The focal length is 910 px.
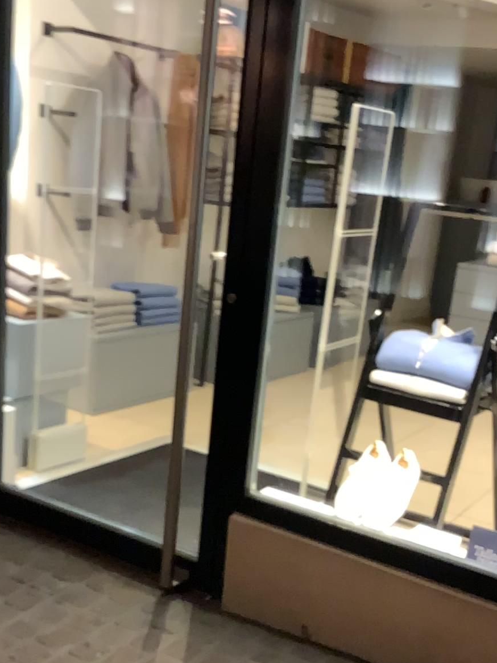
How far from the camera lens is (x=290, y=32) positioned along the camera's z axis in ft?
8.14

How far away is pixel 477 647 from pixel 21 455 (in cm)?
239

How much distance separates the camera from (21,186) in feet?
14.6

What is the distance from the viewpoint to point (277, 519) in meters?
2.68

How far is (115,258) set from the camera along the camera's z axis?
486cm

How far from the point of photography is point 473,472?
4507mm

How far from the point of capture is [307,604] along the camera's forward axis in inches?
101

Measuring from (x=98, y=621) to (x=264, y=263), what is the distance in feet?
3.77

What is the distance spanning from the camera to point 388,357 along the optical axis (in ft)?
9.67

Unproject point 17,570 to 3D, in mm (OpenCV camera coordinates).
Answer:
(-745, 768, 2903)

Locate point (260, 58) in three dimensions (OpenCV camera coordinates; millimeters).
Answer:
(32, -717, 2475)

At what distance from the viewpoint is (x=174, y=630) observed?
2603 millimetres

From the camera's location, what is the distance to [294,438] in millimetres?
4760

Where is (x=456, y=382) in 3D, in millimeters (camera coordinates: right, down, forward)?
(654, 161, 2855)
